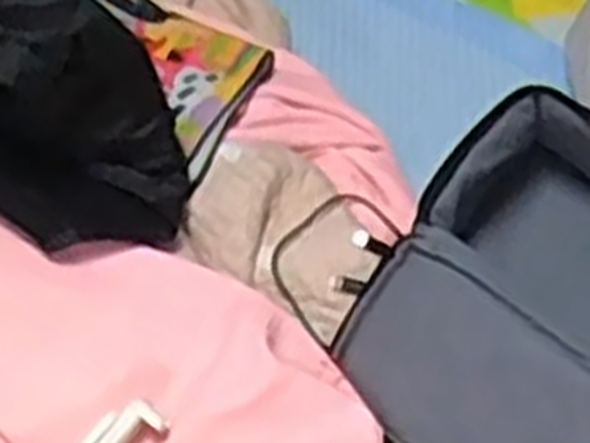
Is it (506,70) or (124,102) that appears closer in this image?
(124,102)

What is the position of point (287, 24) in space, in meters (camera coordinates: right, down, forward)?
(-0.007, -0.180, 1.152)

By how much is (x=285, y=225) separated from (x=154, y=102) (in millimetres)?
145

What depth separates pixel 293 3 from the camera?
1215 millimetres

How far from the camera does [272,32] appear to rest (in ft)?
3.71

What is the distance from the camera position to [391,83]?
3.725 ft

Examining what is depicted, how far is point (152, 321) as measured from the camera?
2.907 ft

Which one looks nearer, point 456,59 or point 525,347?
point 525,347

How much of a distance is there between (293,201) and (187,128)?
0.10 meters

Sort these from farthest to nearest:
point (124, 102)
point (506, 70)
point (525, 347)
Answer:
1. point (506, 70)
2. point (124, 102)
3. point (525, 347)

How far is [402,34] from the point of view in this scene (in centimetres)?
116.5

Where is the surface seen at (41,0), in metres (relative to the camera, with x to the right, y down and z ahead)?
(-0.170, -0.149, 0.859)

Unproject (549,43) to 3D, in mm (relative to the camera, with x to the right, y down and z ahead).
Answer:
(230, -161, 1124)

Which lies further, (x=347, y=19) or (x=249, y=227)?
(x=347, y=19)

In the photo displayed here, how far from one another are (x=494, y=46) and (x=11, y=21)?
0.47 meters

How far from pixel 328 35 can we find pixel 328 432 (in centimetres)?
44.7

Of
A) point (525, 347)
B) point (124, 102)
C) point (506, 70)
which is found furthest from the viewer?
point (506, 70)

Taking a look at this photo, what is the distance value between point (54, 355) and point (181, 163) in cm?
17.4

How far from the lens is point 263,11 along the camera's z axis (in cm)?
114.9

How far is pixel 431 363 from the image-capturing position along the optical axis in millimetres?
861

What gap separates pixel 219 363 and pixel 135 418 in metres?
0.07

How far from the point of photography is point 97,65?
91.0cm

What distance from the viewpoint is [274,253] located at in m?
0.95
